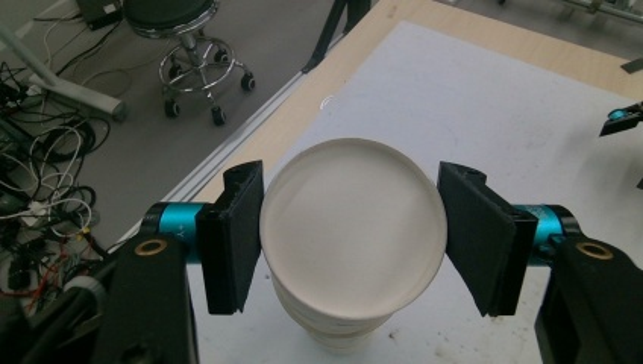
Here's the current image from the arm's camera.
How far into the scene is the spot at pixel x=213, y=244, counting from the camera?
1: 1.5 in
2: 0.7 in
3: 5.7 in
4: 2.9 in
=> 4
Pick the nearer of the spot at pixel x=199, y=32 and the spot at pixel x=401, y=254.
1: the spot at pixel x=199, y=32
2: the spot at pixel x=401, y=254
=> 2
Looking at this photo, what's the depth of the spot at pixel x=62, y=67?
1: 135.4 in
2: 63.6 in
3: 288.1 in
4: 613.1 in
=> 2
Guess how far the spot at pixel x=210, y=28 is from the lens.
1: 120.8 in
2: 66.8 in
=> 2
What is the depth value of the spot at pixel x=305, y=146?
1: 8.9 in
2: 19.1 in
=> 2
Camera-to-spot at pixel x=335, y=231 range?
1: 3.4 in
2: 0.7 in
3: 1.6 in
=> 1
